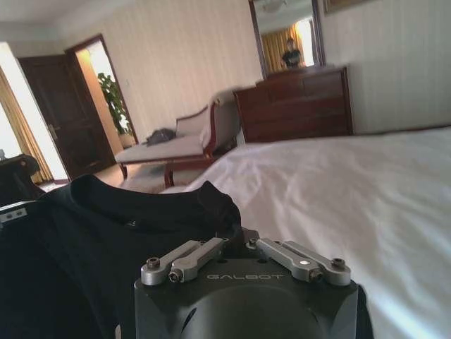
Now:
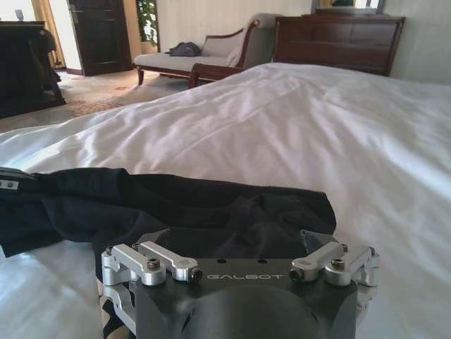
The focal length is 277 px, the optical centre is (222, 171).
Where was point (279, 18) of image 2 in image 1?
[236, 92]
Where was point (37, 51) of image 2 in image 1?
[23, 177]
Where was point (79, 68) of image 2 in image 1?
[65, 177]
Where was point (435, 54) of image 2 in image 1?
[385, 86]
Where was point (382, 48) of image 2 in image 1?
[336, 95]
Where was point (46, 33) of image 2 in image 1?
[27, 162]
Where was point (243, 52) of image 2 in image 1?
[212, 131]
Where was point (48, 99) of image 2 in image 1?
hidden
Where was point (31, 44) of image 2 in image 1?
[14, 175]
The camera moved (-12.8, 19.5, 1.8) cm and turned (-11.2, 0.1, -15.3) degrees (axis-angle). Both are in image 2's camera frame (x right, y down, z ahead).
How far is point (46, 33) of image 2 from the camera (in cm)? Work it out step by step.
Match in image 1: (27, 162)
Lens distortion: small
With the camera's turn undone = (27, 162) rotated by (11.2, -0.1, 15.3) degrees = (35, 53)
Parallax in y = 53 - 33 = 20 px
Pixels from centre = 53 - 171 = -118 px
Depth = (focal length * move down - pixels from centre * move ahead) / parallax = (277 * 19.5 - (-118) * 1.8) / 20 = (5401.5 - (-212.4)) / 20 = 5613.9 / 20 = 280.7 cm
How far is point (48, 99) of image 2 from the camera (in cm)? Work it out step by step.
Match in image 1: hidden, so can't triangulate
Depth by eye ≈ 290.1 cm
